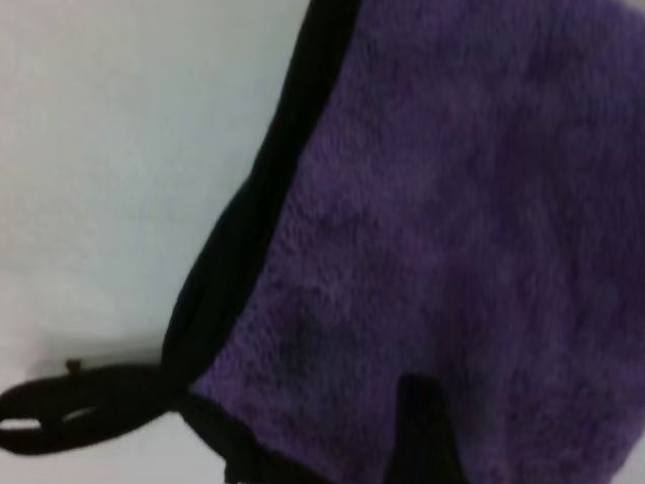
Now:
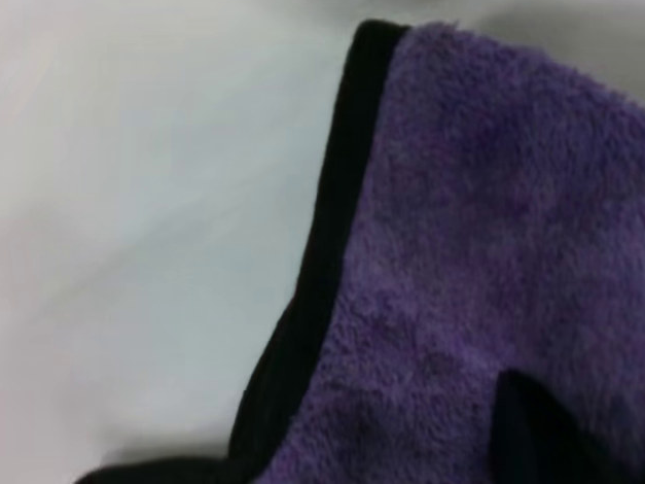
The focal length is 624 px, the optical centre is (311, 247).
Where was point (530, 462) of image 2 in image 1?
on the gripper
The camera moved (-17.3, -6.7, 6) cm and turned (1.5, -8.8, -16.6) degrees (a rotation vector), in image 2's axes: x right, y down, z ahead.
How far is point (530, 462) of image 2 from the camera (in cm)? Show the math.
In image 1: it moves with the camera, so can't triangulate
Depth ~ 9.4 cm
